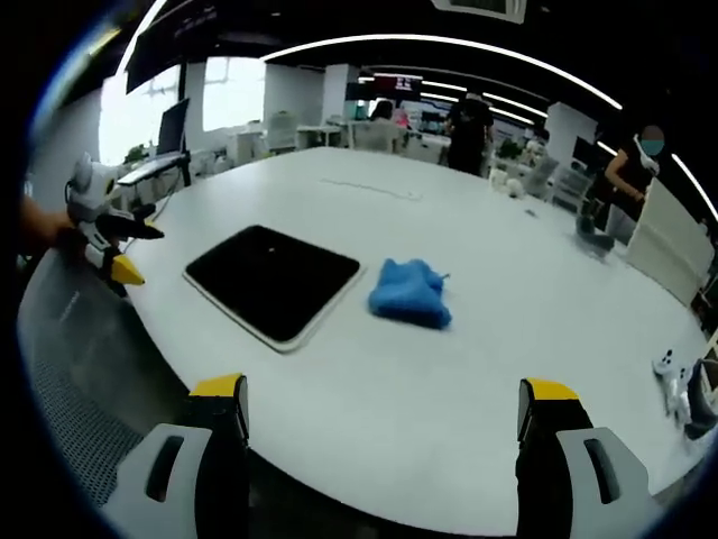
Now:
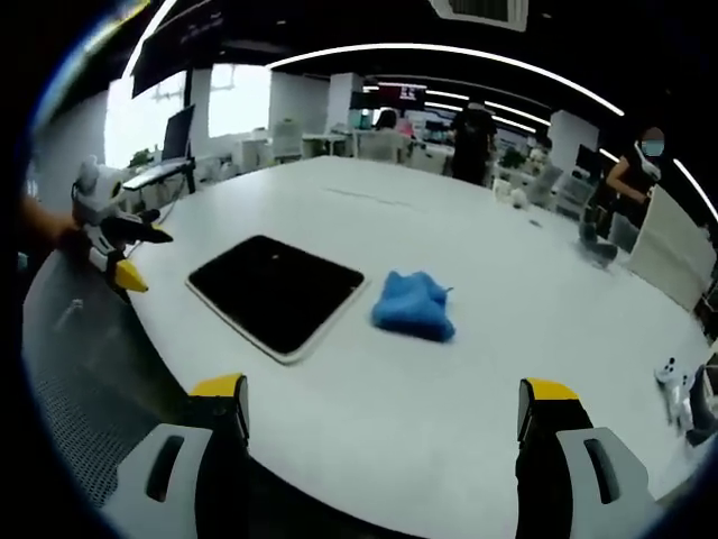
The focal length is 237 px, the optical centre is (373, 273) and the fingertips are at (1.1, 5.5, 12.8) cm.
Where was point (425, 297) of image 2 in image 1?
[421, 284]
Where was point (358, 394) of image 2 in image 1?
[355, 383]
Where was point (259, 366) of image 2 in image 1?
[256, 355]
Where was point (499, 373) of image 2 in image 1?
[497, 363]
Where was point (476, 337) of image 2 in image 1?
[473, 325]
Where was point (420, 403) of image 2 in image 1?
[417, 392]
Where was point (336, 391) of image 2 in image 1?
[333, 379]
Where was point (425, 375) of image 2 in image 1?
[423, 364]
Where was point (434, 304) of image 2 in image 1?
[431, 291]
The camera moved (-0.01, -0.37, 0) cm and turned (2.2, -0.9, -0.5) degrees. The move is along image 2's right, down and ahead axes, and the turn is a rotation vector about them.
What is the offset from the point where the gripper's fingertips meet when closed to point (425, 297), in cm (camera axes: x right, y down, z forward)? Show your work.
Same point in image 1: (421, 284)
Lens distortion: small
Without the rotation = (421, 284) rotated by (-2.2, 0.9, 0.5) degrees = (425, 294)
Shift in y = 294 - 297 = -3 px, too small to triangulate
Depth by eye ≈ 24.9 cm
Right of the camera = (x - centre x) · depth / focal length = (425 - 373) · 24.9 / 237 = 5.5 cm
Down from the camera = (y - centre y) · depth / focal length = (297 - 273) · 24.9 / 237 = 2.5 cm
From the fingertips = (right, down, depth) - fingertips = (5.5, 2.5, 24.9) - (1.1, 5.5, 12.8) = (4.4, -3.0, 12.1) cm
Between the fingers? no
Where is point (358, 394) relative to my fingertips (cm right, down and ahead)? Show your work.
Same point in image 1: (355, 383)
Lens distortion: small
Without the rotation = (355, 383) rotated by (-2.2, 0.9, 0.5) degrees = (357, 394)
Shift in x = 357 - 358 = -1 px, too small to triangulate
Depth by eye ≈ 18.4 cm
Right of the camera ≈ -1.3 cm
Down from the camera ≈ 10.4 cm
From the fingertips = (right, down, depth) - fingertips = (-1.3, 10.4, 18.4) - (1.1, 5.5, 12.8) = (-2.4, 4.9, 5.6) cm
Between the fingers? no
